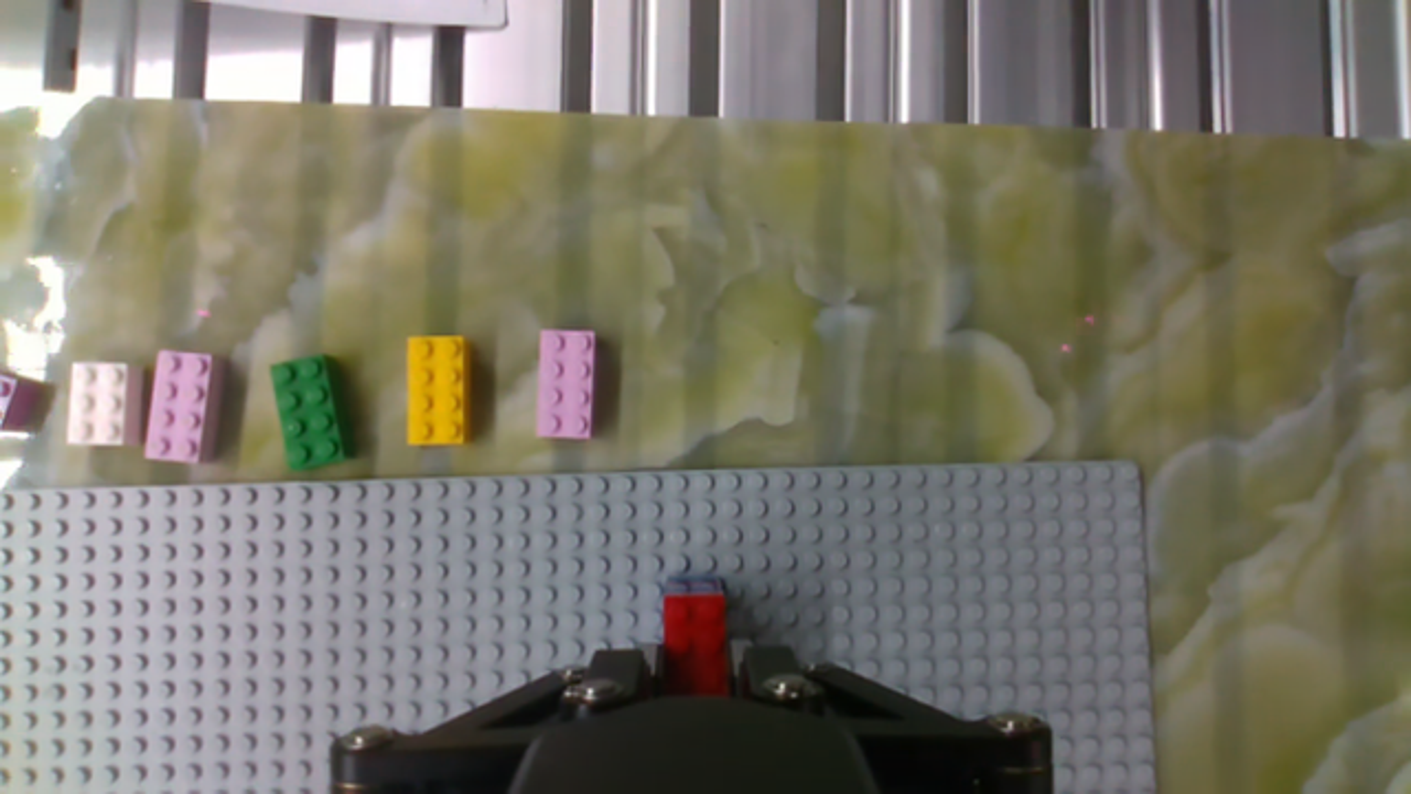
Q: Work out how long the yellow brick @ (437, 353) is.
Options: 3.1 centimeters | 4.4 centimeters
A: 3.1 centimeters
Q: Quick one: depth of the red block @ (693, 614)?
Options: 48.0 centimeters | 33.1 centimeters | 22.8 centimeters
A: 22.8 centimeters
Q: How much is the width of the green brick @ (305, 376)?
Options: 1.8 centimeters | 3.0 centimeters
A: 1.8 centimeters
